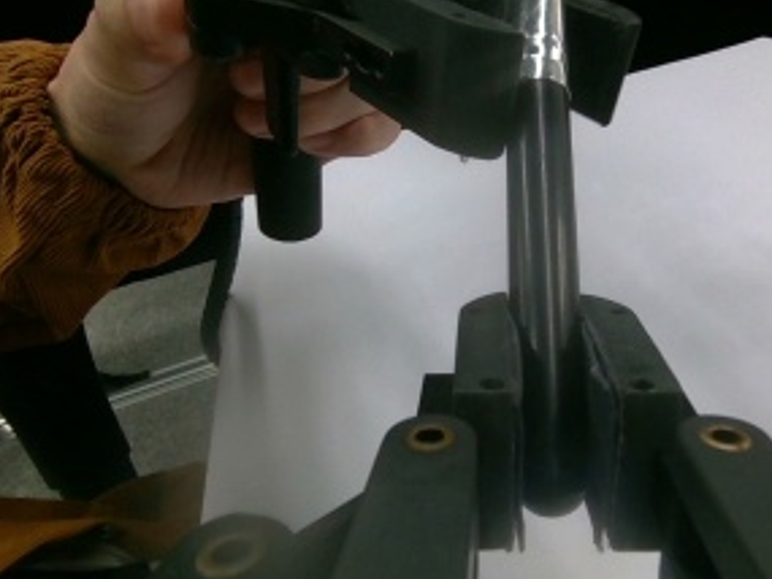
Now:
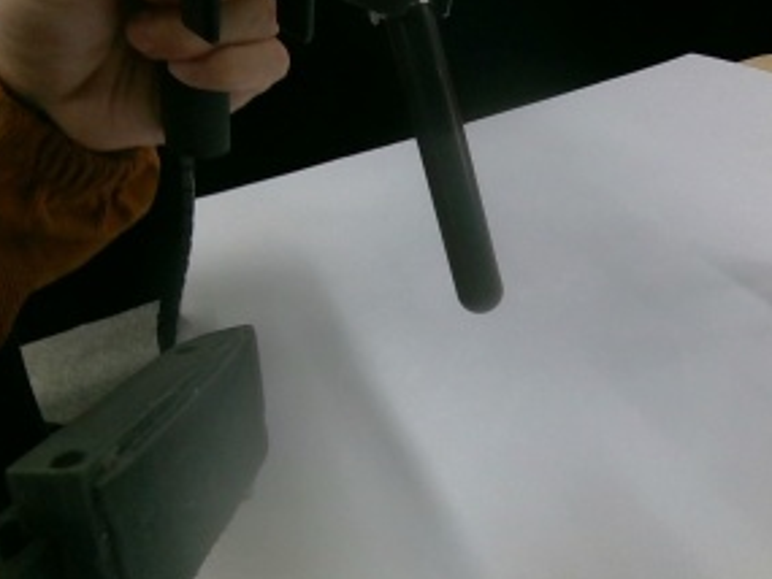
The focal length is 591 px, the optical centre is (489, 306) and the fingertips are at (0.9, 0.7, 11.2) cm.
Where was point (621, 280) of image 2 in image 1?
[679, 275]
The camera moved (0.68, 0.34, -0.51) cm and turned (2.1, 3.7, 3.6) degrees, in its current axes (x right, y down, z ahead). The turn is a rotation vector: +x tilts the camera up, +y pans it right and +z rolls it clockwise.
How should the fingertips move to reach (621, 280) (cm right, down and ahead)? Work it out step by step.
Same point in image 1: (679, 275)
Lens distortion: small
Corrected for the turn = (679, 275) rotated by (-2.1, -3.7, -3.6) degrees = (636, 287)
Disparity in x = 636 - 621 = 15 px
Pixels from centre = 636 - 489 = 147 px
Depth = (focal length * move right - pixels from centre * move ahead) / disparity = (591 * 0.68 - 147 * (-0.51)) / 15 = (401.88 - (-74.97)) / 15 = 476.85 / 15 = 31.8 cm
Right of the camera = (x - centre x) * depth / focal length = (621 - 489) * 31.8 / 591 = 7.1 cm
Down from the camera = (y - centre y) * depth / focal length = (280 - 306) * 31.8 / 591 = -1.4 cm
Offset = (right, down, depth) - fingertips = (7.1, -1.4, 31.8) - (0.9, 0.7, 11.2) = (6.2, -2.1, 20.6) cm
Would the fingertips close on that exact spot? no
